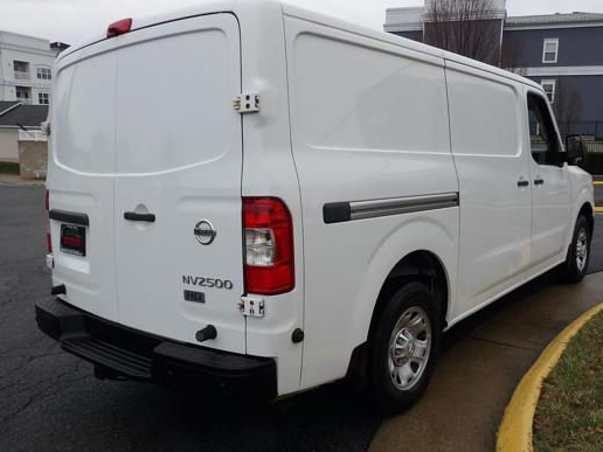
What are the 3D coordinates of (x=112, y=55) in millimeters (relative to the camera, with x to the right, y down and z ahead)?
(-1027, -930, 3101)

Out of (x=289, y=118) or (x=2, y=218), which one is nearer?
(x=289, y=118)

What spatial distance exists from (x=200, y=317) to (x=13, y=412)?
1.78 meters

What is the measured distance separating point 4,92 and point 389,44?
70.2 meters

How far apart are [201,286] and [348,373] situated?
3.29 feet

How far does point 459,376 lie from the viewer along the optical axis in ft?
12.9

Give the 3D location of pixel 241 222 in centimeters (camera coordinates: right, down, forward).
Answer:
(-27, -2, 248)

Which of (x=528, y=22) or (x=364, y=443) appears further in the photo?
(x=528, y=22)

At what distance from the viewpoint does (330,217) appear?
2.67 meters

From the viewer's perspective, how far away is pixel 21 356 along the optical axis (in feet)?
14.8

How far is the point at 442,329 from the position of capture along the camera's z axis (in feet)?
12.4

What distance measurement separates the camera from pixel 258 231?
8.09ft

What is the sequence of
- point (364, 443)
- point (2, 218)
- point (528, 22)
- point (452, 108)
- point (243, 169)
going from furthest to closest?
point (528, 22) → point (2, 218) → point (452, 108) → point (364, 443) → point (243, 169)

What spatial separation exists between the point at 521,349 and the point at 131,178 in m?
3.26

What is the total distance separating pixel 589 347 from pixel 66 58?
407 cm

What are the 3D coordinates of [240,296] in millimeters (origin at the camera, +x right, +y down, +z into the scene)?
(-278, 320, 2542)

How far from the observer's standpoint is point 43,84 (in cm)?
6773

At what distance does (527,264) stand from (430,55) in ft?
7.59

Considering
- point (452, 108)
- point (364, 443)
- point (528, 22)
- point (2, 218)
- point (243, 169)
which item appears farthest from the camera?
point (528, 22)

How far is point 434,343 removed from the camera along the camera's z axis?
3.59m

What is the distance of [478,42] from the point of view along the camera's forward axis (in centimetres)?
1950

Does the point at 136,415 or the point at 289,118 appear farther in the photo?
the point at 136,415

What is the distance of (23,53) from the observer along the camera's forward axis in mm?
64781
